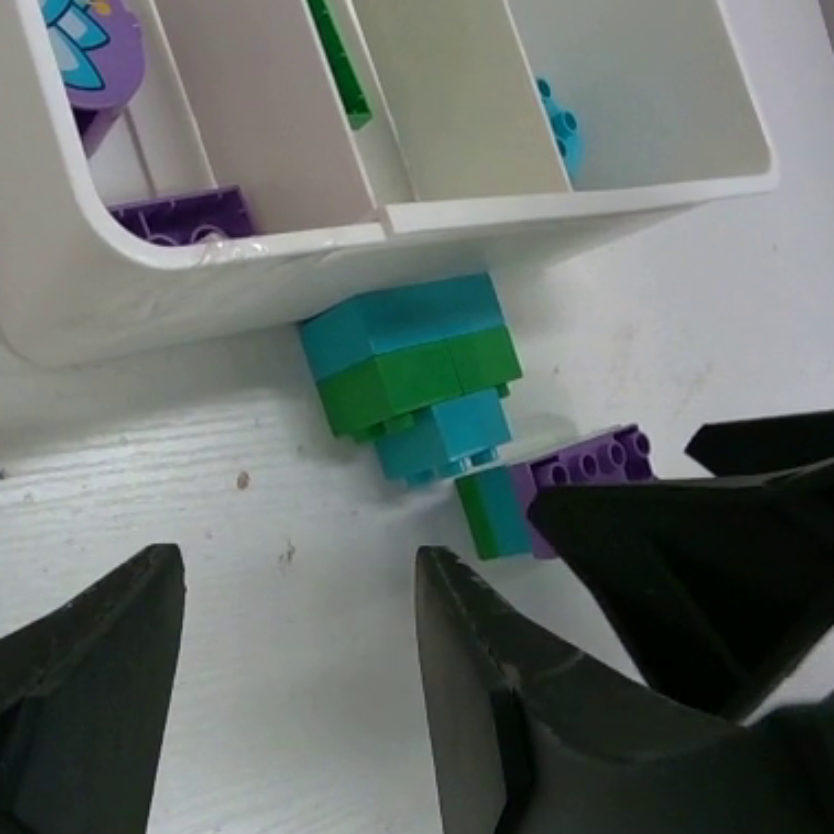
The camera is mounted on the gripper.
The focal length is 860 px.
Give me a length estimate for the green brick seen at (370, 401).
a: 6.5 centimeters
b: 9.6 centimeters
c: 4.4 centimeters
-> c
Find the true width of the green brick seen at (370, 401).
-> 2.1 centimeters.
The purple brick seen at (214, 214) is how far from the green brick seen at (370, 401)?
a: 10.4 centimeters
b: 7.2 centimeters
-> b
